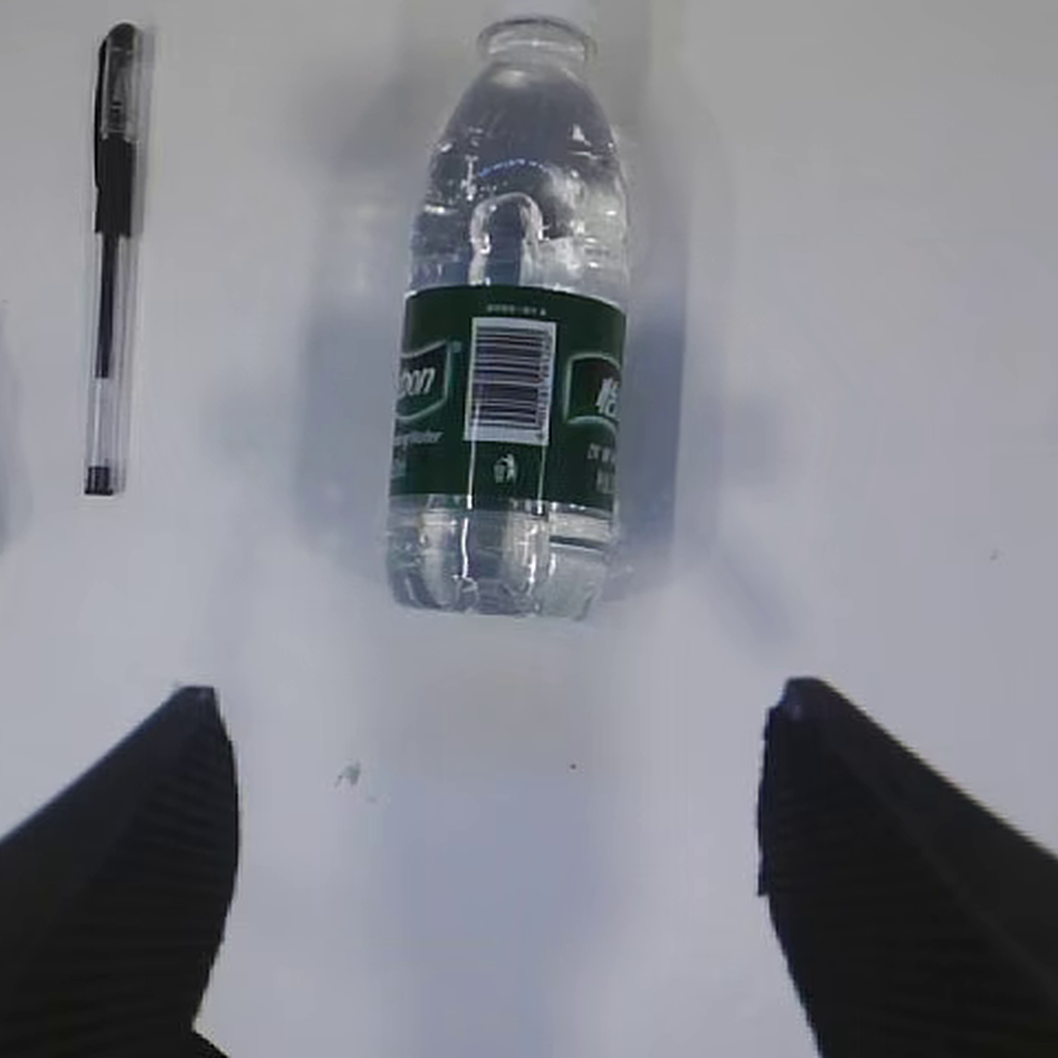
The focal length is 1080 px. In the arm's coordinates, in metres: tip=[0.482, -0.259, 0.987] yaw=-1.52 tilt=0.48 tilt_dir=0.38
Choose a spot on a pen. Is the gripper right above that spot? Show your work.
Pen: pixel (115, 89)
Spot straight below the gripper: (580, 601)
Gap right in the image ≈ -0.150 m
Gap up in the image ≈ 0.159 m
Image right, in the arm's axes = (cos(yaw), sin(yaw)) = (cos(-1.52), sin(-1.52)) = (0.051, -0.999)
Image up, in the arm's axes = (-sin(yaw), cos(yaw)) = (0.999, 0.051)
Move = gap right * image right + gap up * image up = -0.150 * (0.051, -0.999) + 0.159 * (0.999, 0.051) = (0.151, 0.158) m
New position = tip + move = (0.482, -0.259) + (0.151, 0.158) = (0.633, -0.101) m
Length of the move = sqrt(0.151^2 + 0.158^2) = 0.219 m
Lined up (within 0.02 m)? 0.219 >= 0.02, so no
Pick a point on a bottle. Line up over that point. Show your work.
Bottle: pixel (503, 490)
Spot straight below the gripper: (580, 601)
Gap right in the image ≈ -0.018 m
Gap up in the image ≈ 0.028 m
Image right, in the arm's axes = (cos(yaw), sin(yaw)) = (cos(-1.52), sin(-1.52)) = (0.051, -0.999)
Image up, in the arm's axes = (-sin(yaw), cos(yaw)) = (0.999, 0.051)
Move = gap right * image right + gap up * image up = -0.018 * (0.051, -0.999) + 0.028 * (0.999, 0.051) = (0.027, 0.019) m
New position = tip + move = (0.482, -0.259) + (0.027, 0.019) = (0.509, -0.240) m
Length of the move = sqrt(0.027^2 + 0.019^2) = 0.033 m
Lined up to begin with (within 0.02 m)? 0.033 >= 0.02, so no
